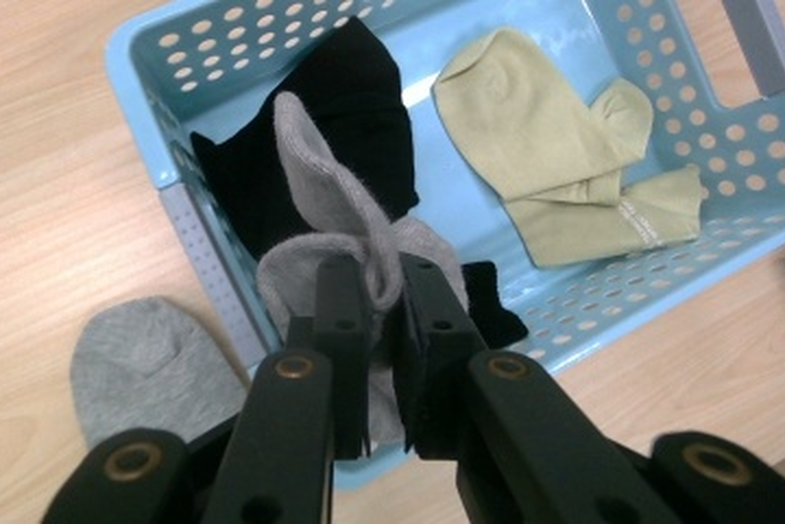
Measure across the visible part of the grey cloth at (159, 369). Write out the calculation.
Actual size ≈ 8.0 cm
Edge pixels: (70, 375), (227, 365)
Size in the image = sqrt((227 - 70)^2 + (375 - 365)^2) = 157 px
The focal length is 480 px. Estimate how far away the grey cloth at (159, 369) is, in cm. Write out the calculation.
Distance from the camera = focal length * actual size / size in the image = 480 * 8.0 / 157 = 24.5 cm
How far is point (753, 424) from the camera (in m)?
0.32
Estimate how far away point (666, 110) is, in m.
0.29
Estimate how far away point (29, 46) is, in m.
0.26
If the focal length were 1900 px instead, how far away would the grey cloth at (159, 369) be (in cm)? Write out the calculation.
Distance from the camera = focal length * actual size / size in the image = 1900 * 8.0 / 157 = 96.8 cm
